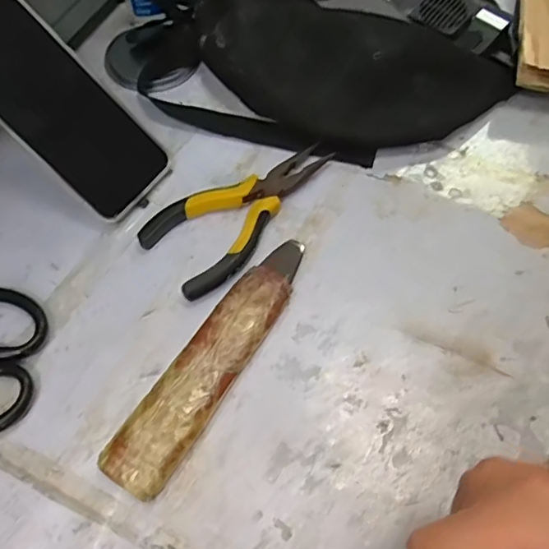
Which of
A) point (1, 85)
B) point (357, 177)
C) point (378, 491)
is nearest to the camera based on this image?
point (378, 491)

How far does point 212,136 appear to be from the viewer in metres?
0.449

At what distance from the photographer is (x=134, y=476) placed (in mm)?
314

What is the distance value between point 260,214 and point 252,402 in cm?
13.3

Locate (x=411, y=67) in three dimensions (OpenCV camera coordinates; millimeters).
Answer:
(109, -164, 440)

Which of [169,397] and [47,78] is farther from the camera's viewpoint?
[47,78]

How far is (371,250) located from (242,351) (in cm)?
12.3

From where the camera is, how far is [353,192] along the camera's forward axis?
426 millimetres

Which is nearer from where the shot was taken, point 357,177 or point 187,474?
point 187,474

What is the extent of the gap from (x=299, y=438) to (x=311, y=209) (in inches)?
6.66

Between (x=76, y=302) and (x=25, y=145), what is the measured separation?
11.2cm

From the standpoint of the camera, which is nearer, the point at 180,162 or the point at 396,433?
the point at 396,433

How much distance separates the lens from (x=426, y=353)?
14.32 inches

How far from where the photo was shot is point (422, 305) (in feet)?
1.249

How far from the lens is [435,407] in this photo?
34.7 cm

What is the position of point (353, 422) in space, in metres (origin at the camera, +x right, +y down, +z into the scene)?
(0.049, 0.092, 0.345)

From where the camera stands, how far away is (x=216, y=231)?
16.09 inches

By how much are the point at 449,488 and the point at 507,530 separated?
13.4 centimetres

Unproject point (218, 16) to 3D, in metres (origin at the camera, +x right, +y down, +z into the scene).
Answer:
(-0.046, -0.209, 0.448)

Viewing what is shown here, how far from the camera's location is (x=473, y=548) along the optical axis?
0.197 metres

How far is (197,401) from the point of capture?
1.091 feet

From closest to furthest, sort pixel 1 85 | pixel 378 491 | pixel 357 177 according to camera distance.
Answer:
1. pixel 378 491
2. pixel 1 85
3. pixel 357 177

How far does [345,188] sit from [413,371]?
151 millimetres
